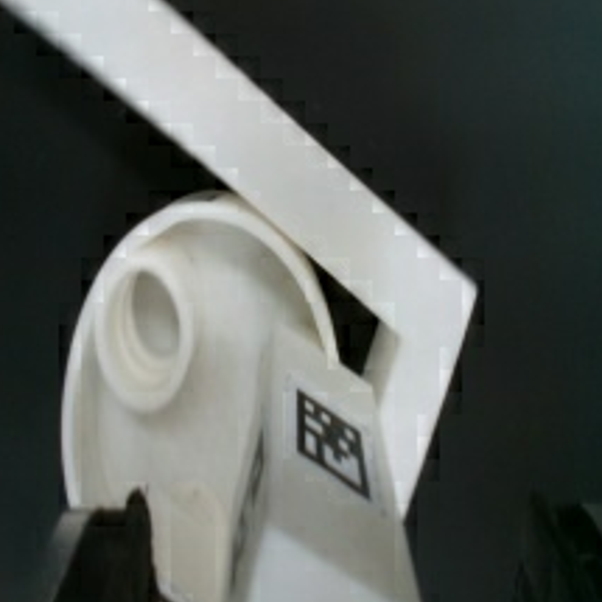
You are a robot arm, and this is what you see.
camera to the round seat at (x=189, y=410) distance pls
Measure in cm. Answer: About 17.9 cm.
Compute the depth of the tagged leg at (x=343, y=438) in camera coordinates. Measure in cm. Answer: About 11.8 cm.
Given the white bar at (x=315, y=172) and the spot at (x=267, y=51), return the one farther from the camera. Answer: The spot at (x=267, y=51).
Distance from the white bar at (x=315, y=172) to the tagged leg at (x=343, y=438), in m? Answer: About 0.054 m.
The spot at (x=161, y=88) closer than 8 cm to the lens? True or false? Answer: False.
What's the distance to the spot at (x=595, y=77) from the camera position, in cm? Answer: About 17.6 cm.
